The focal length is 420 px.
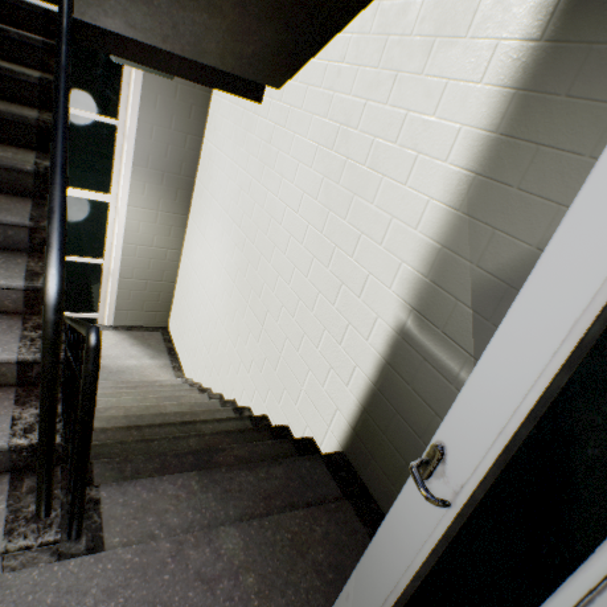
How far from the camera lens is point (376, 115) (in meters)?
2.48

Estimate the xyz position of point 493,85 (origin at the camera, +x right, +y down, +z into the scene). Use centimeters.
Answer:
(79, -91, 182)

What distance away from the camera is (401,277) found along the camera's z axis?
86.9 inches

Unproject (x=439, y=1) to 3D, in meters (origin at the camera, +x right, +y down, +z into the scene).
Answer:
(0.66, -1.44, 2.12)

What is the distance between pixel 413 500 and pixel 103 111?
5.28 m

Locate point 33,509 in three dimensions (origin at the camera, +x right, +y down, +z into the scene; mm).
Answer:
(-976, 749, 1486)

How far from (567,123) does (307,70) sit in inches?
85.0

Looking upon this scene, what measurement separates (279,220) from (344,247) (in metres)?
0.95

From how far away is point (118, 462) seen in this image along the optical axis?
2178 millimetres

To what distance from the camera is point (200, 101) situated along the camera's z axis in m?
5.11

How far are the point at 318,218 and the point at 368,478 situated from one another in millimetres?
1691

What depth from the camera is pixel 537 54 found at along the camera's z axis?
167 cm

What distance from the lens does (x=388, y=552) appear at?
1262mm

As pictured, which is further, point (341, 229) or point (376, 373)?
point (341, 229)

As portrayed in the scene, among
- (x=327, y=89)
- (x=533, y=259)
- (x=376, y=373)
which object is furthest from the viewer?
(x=327, y=89)

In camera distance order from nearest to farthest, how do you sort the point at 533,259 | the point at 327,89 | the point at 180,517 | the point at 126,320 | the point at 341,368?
1. the point at 533,259
2. the point at 180,517
3. the point at 341,368
4. the point at 327,89
5. the point at 126,320

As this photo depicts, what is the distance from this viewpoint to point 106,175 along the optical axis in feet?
17.1

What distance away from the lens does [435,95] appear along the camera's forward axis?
6.88 feet

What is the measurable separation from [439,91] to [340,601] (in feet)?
7.29

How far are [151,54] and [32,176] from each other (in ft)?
5.64

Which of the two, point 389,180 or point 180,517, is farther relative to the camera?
point 389,180

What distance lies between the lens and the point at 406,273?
2178 mm

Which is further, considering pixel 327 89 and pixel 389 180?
pixel 327 89
